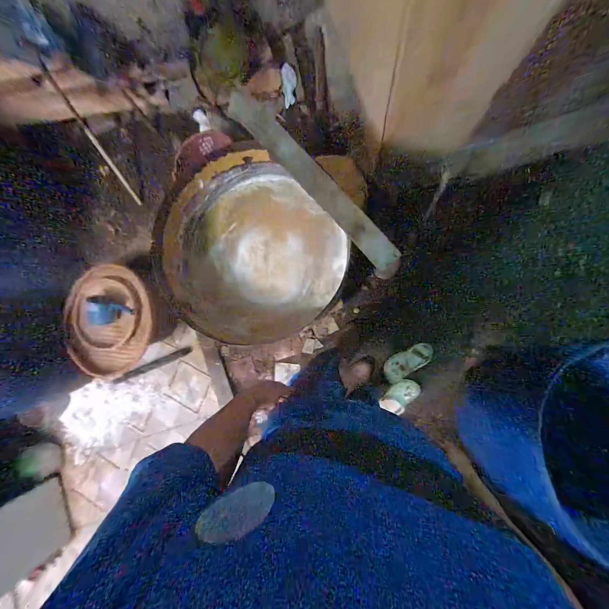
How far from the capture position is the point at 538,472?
2.135 ft

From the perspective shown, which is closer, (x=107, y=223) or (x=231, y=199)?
(x=231, y=199)

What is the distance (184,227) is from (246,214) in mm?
225

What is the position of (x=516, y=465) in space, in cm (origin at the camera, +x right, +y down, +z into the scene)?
(55.1, 41.8, 68.4)

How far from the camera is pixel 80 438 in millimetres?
1655

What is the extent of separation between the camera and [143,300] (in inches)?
53.15

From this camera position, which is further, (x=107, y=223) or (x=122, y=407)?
(x=122, y=407)

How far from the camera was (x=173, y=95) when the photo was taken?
136.8 cm

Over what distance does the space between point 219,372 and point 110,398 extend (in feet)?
3.18

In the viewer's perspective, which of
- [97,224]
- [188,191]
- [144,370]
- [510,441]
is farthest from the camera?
[144,370]

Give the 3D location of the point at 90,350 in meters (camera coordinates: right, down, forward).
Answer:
(-1.143, 0.248, 1.410)

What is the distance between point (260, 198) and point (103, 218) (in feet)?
3.25

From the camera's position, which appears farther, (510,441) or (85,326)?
(85,326)

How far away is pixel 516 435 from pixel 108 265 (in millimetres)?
1850

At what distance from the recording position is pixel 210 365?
148.4 cm

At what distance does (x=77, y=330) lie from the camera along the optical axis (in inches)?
55.07

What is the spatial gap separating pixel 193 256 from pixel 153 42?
1.06 m

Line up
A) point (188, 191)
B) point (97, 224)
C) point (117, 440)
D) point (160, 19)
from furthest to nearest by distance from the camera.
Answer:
1. point (117, 440)
2. point (97, 224)
3. point (160, 19)
4. point (188, 191)

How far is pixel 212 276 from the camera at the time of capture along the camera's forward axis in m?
1.04

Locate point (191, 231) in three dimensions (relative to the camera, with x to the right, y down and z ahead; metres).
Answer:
(-0.405, -0.262, 0.944)

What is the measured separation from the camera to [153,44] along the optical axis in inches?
47.42

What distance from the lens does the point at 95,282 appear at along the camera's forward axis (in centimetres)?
134.7

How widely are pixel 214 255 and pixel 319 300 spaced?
0.44m
